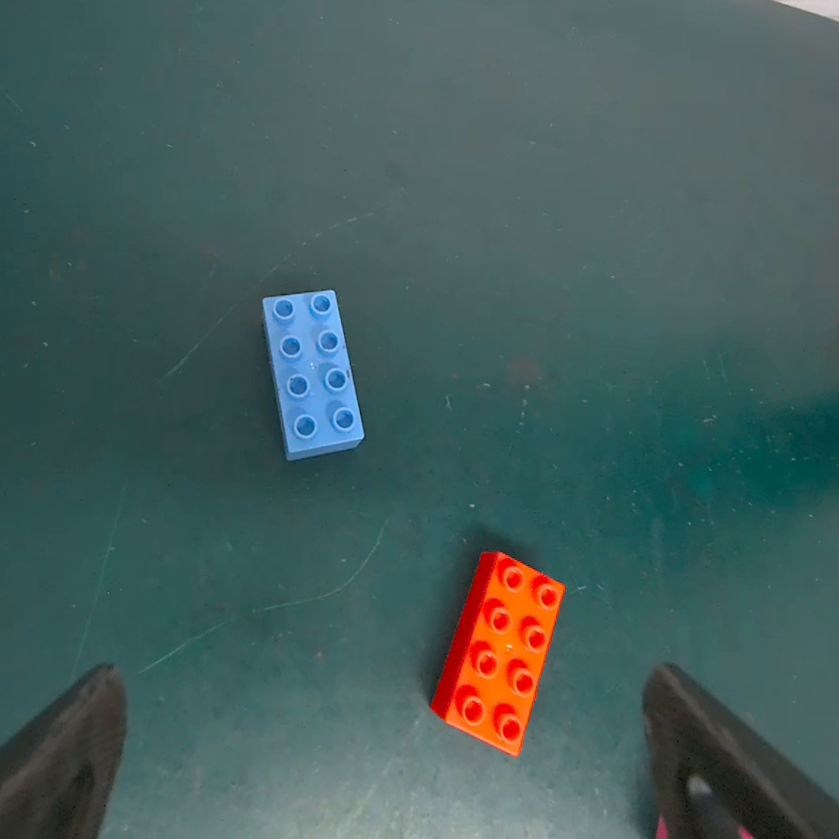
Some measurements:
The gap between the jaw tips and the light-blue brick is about 0.14 metres.
